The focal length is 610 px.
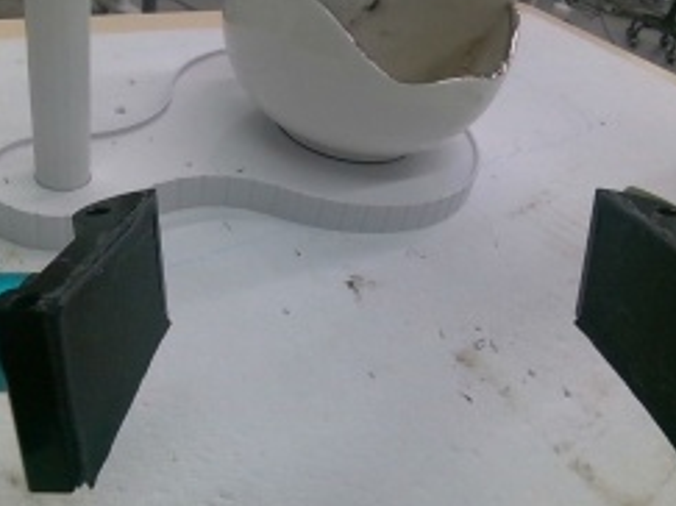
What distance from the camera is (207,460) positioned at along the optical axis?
0.171 metres

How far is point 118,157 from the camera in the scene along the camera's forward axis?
251mm

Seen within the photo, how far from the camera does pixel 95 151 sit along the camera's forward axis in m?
0.250

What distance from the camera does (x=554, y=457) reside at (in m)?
0.202

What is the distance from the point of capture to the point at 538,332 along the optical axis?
250mm

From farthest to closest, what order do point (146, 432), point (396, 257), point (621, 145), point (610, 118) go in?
point (610, 118), point (621, 145), point (396, 257), point (146, 432)

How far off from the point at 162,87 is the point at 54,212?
0.457ft

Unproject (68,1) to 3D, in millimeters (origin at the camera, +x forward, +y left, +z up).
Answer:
(185, 86, 80)

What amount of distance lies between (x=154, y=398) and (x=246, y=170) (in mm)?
116

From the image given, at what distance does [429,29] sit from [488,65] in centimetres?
3.3

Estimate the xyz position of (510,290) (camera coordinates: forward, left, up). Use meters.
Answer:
(0.266, -0.075, -0.016)

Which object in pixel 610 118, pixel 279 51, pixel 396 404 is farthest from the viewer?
pixel 610 118

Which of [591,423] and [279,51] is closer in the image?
[591,423]

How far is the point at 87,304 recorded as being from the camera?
7.6 cm

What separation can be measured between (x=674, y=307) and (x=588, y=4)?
3.835 m

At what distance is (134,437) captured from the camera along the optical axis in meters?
0.170

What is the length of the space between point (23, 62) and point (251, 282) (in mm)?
200

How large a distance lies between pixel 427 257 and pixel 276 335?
88 millimetres

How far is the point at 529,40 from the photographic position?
1.931ft

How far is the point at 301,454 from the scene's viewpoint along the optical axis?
0.590ft

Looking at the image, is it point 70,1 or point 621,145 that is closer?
point 70,1

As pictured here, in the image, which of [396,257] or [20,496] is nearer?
[20,496]

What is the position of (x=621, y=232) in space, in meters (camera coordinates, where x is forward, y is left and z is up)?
(0.099, -0.046, 0.003)
